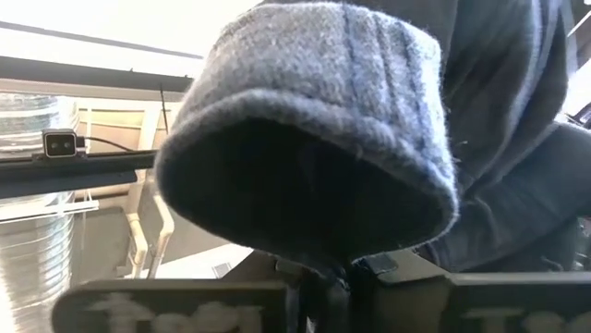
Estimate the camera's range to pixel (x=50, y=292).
164.5 centimetres
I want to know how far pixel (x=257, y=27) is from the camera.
6.4 centimetres
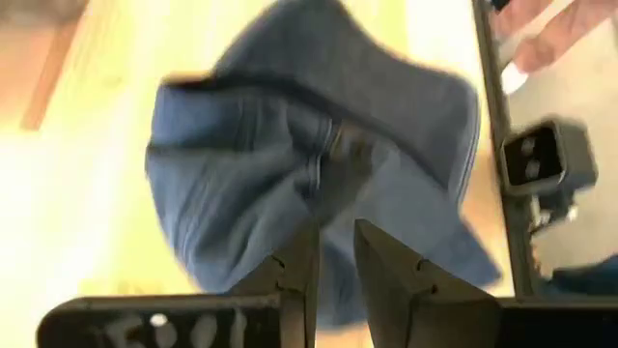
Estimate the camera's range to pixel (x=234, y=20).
25.6 centimetres
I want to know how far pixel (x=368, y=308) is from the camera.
8.8 centimetres
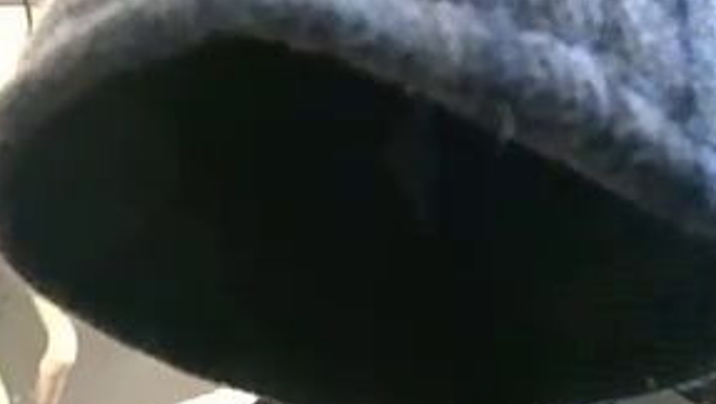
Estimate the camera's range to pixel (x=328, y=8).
5.2 centimetres
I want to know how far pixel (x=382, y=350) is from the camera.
7.8 centimetres
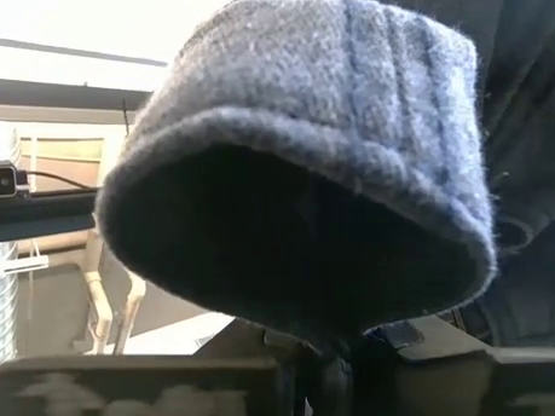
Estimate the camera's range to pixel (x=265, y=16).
6.4 centimetres
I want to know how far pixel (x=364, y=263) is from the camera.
9.1 centimetres
